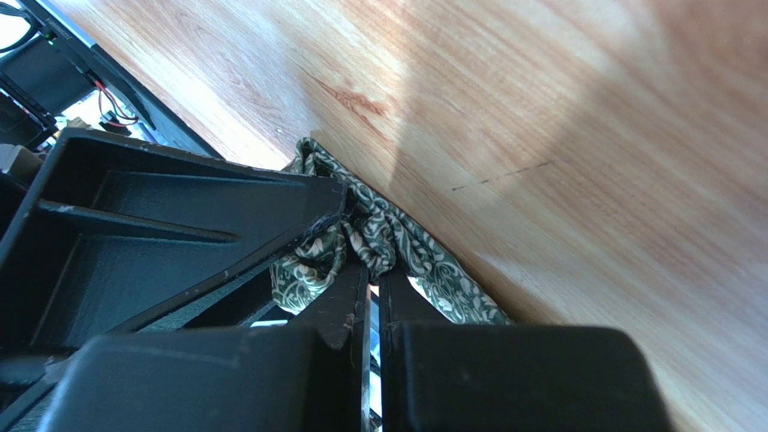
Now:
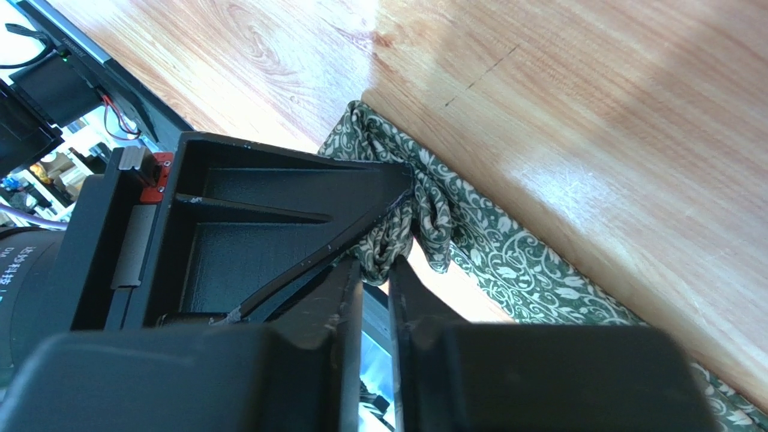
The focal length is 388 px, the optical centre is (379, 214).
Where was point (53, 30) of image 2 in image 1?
[36, 9]
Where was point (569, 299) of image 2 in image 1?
hidden
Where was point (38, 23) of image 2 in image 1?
[20, 1]
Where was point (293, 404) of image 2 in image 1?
on the gripper
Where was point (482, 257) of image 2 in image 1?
hidden
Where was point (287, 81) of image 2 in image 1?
[269, 114]
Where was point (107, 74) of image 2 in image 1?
[96, 59]
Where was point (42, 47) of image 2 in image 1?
[27, 27]
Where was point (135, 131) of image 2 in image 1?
[132, 116]
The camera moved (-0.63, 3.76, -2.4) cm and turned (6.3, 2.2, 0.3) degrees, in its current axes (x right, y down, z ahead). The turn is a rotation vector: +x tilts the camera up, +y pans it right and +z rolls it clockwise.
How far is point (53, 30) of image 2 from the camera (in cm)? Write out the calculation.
In image 1: (36, 9)
Lens distortion: small
With the camera's turn undone = (36, 9) rotated by (-6.3, -2.2, -0.3) degrees = (26, 57)
Shift in x = 26 - 53 = -27 px
Pixels from centre = 26 - 379 = -353 px
Depth = (focal length * move right - pixels from centre * move ahead) / shift = (388 * (-0.63) - (-353) * (-2.4)) / (-27) = (-244.44 - 847.2) / (-27) = -1091.64 / (-27) = 40.4 cm
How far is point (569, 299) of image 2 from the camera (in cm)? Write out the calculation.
In image 1: hidden, so can't triangulate
Depth: about 13.4 cm
